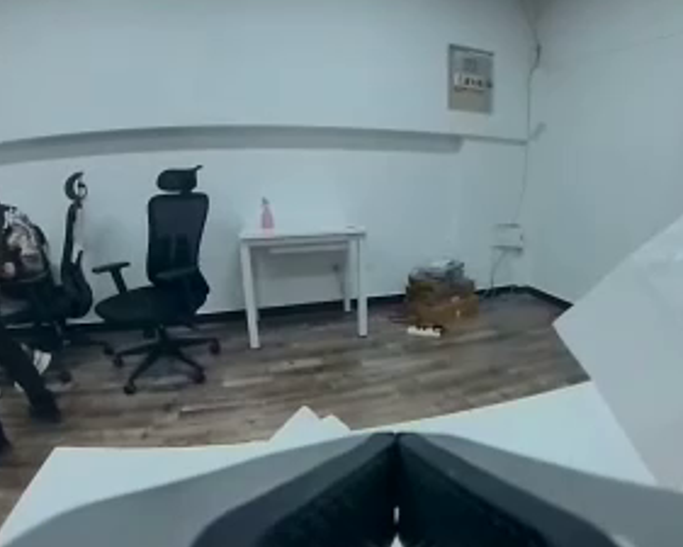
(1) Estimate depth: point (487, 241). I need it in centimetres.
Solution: approximately 275.8 centimetres
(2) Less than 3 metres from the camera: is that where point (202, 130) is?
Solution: yes
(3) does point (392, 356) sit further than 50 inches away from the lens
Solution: yes
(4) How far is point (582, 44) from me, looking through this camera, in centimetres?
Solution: approximately 192.8 centimetres
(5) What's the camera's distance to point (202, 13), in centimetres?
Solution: approximately 190.8 centimetres
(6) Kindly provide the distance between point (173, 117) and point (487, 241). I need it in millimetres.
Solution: approximately 2401 millimetres
